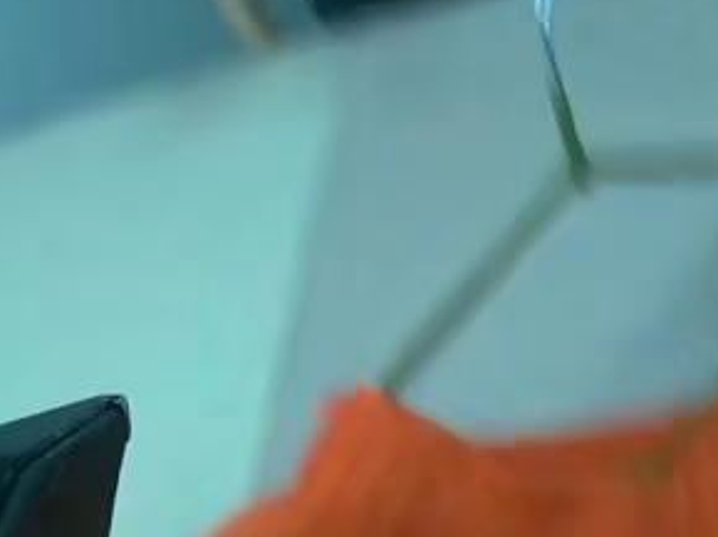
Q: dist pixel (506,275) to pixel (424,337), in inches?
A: 1.9
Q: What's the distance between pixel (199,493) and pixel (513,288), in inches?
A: 6.7
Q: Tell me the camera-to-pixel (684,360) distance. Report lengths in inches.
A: 15.1
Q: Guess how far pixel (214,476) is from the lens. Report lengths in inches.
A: 17.2
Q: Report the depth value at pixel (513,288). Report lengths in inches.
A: 17.8
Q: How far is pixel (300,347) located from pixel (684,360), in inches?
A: 7.3
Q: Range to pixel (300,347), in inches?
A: 19.0
